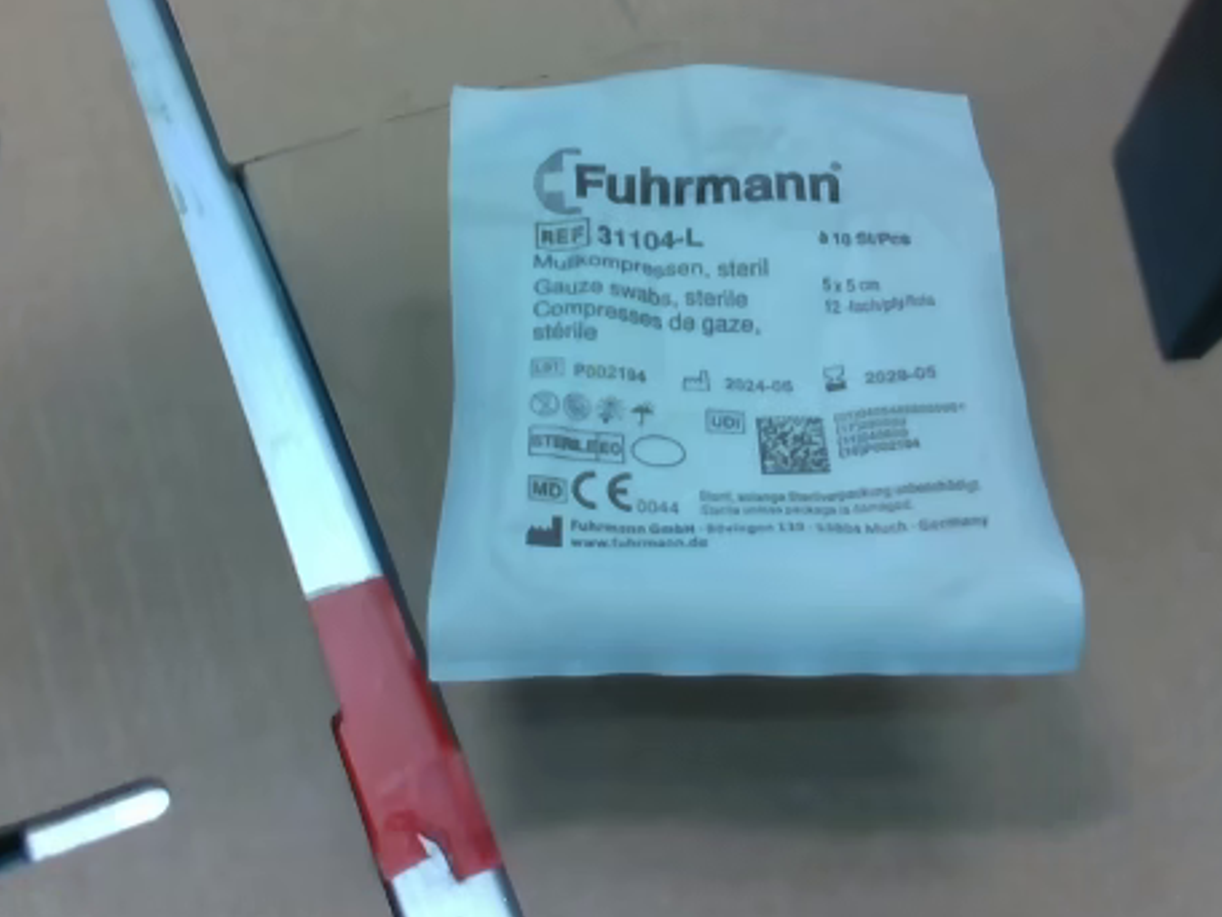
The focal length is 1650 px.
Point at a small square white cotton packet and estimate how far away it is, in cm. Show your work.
Location: (743, 451)
Edge pixels: (456, 375), (1016, 368)
Size in pixels = √((1016 − 456)² + (375 − 368)²) = 560 px
Real size ≈ 6.8 cm
Depth = focal length × real size ÷ size in pixels = 1650 × 6.8 ÷ 560 = 20.0 cm
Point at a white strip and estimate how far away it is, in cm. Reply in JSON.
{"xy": [320, 518], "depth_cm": 23.0}
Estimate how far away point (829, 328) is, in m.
0.21
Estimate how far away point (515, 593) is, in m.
0.19
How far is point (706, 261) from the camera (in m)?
0.21
